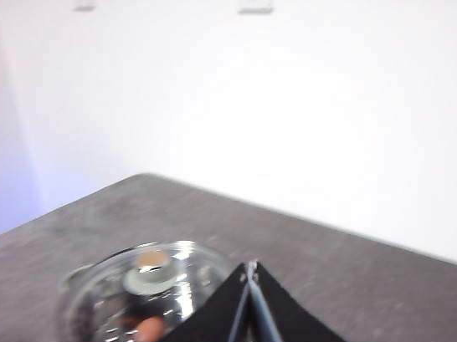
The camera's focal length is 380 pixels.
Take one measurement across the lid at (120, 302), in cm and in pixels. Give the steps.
Actual size ≈ 23.0 cm
Edges: (61, 325), (229, 261)
Size in the image = √((229 - 61)² + (325 - 261)²) = 180 px
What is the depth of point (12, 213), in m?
1.423
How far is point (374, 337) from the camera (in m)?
0.615
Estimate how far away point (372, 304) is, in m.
0.679
